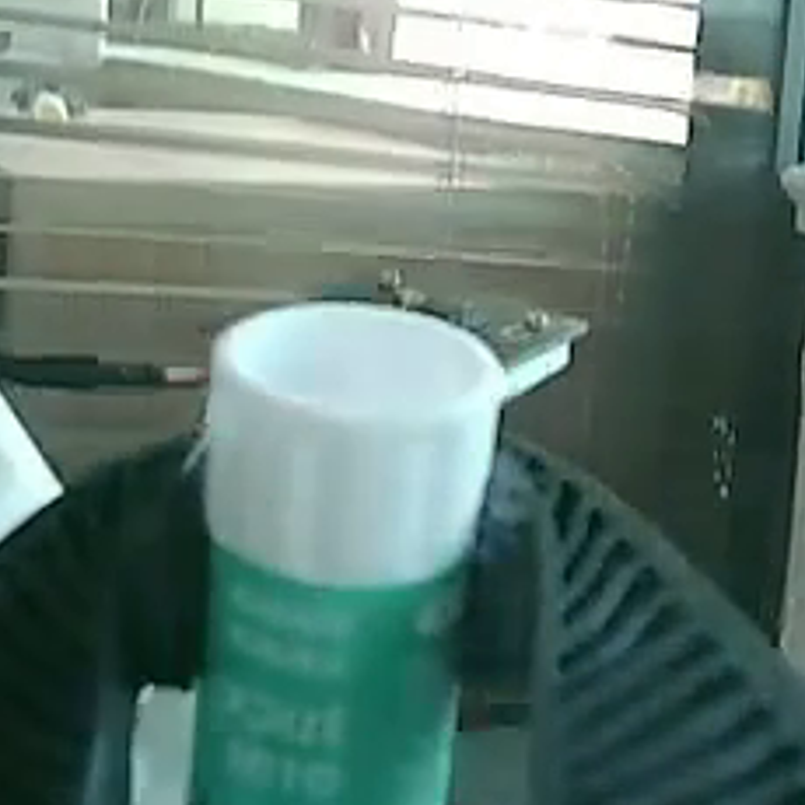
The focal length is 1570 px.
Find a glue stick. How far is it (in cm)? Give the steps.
Pixel: (351, 414)
Edge pixels: (208, 653), (452, 668)
Span in pixels = sqrt((452 - 208)^2 + (668 - 653)^2) = 244 px
Actual span ≈ 1.8 cm
Depth = focal length * actual span / span in pixels = 1570 * 1.8 / 244 = 11.6 cm
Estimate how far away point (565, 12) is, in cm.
74.7
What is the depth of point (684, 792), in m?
0.09
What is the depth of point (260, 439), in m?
0.11
